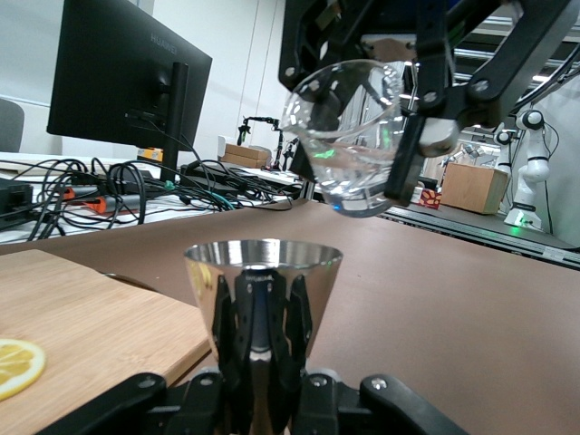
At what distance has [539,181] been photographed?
2149 mm

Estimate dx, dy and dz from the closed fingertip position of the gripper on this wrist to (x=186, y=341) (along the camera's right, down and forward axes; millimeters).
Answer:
(-73, 31, 107)

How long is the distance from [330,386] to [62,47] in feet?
2.67

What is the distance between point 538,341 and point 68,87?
0.91 m

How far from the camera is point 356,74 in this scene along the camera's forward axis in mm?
170

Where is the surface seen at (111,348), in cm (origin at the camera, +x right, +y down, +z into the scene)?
(-12.8, 8.9, 24.4)

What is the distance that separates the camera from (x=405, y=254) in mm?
798

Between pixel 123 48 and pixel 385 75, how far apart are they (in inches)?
32.30

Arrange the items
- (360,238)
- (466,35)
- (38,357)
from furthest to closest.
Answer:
(360,238) → (38,357) → (466,35)

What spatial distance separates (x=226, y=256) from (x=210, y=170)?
1.07 metres

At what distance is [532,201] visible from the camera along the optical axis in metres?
2.19

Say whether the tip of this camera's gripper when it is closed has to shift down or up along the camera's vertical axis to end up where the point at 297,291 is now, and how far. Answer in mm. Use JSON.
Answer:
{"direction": "up", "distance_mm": 42}

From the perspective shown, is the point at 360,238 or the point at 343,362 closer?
the point at 343,362

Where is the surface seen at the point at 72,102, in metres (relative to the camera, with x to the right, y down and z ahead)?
(-0.453, -0.242, 0.711)

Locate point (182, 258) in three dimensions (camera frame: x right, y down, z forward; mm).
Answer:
(-153, 52, 485)

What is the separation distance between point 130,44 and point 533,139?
2.34 meters

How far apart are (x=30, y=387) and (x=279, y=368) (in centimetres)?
18.1

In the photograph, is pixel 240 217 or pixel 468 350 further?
pixel 240 217

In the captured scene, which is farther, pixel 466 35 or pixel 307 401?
pixel 466 35

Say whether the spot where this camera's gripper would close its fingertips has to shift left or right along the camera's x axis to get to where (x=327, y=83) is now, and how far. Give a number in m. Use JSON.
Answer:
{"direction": "right", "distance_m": 0.028}

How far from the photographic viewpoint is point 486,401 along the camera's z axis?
305 mm

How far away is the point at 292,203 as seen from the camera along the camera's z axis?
117.8 centimetres

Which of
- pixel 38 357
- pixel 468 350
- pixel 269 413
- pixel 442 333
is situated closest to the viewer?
pixel 269 413

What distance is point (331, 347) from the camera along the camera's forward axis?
338mm

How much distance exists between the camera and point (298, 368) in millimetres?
104

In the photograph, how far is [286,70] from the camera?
198mm

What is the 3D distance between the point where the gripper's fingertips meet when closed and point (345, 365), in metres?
0.17
